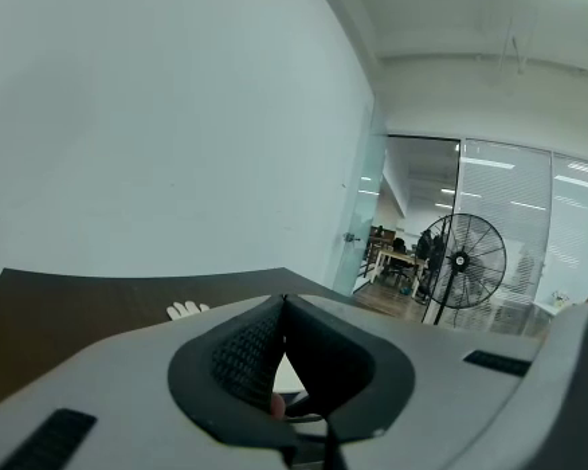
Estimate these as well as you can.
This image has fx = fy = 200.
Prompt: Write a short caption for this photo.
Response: Gripper's view of an office room

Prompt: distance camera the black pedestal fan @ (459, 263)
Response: 166.3 centimeters.

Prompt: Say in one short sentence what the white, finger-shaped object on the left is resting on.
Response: The white, finger-shaped object is on the dark brown surface.

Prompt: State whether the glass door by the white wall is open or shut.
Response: Open

